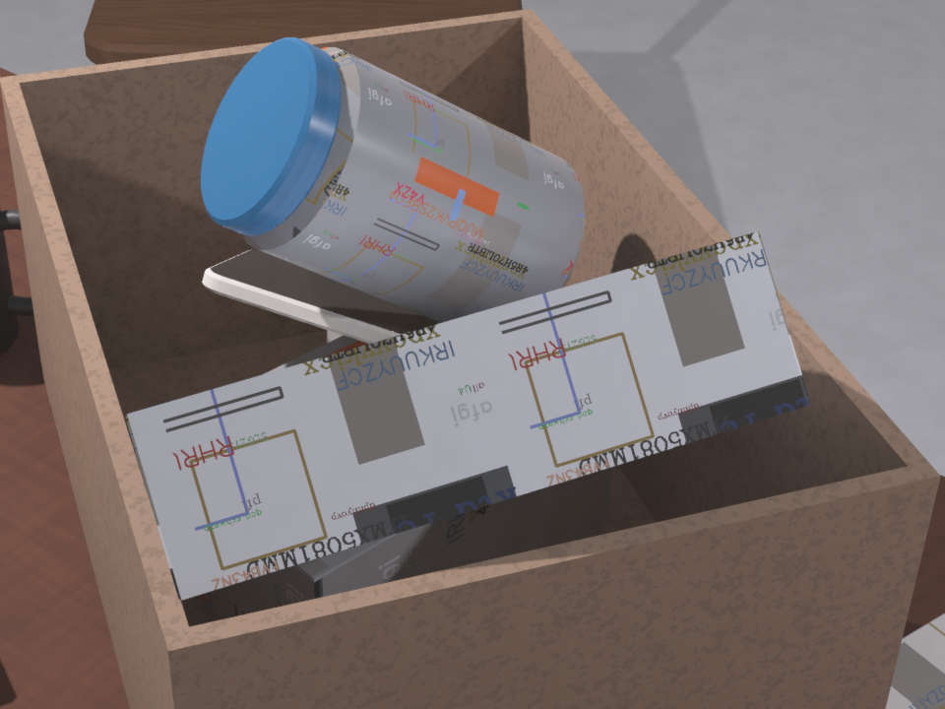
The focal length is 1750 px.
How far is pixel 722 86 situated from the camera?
8.763 ft

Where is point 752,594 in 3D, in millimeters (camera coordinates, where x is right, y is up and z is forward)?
(94, -80, 586)

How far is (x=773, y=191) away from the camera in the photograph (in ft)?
7.934

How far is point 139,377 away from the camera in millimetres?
895

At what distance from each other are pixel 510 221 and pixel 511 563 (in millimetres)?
204

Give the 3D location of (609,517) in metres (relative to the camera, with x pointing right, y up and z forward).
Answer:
(0.064, -0.076, 0.816)

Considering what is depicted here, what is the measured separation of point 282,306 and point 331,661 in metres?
0.239

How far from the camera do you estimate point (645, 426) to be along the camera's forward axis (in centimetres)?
55.4

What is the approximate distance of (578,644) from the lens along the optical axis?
0.571 metres

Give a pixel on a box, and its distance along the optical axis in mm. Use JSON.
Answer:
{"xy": [465, 414], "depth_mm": 545}

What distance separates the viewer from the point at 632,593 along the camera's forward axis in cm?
56.5

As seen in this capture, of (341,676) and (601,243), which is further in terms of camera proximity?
(601,243)

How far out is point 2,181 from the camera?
3.461 feet

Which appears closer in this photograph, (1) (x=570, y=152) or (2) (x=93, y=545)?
(2) (x=93, y=545)

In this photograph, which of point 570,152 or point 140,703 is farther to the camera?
point 570,152

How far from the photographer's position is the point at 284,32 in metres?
1.739

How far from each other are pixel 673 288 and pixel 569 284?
0.310 metres

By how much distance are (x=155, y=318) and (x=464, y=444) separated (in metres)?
0.385
